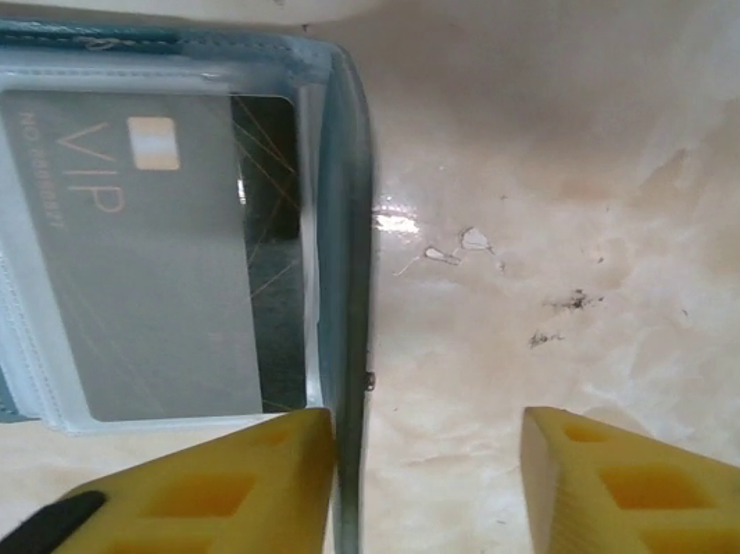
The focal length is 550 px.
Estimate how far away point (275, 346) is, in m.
0.135
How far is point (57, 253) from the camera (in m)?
0.115
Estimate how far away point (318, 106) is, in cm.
11.9
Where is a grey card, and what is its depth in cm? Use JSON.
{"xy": [129, 175], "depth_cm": 11.0}
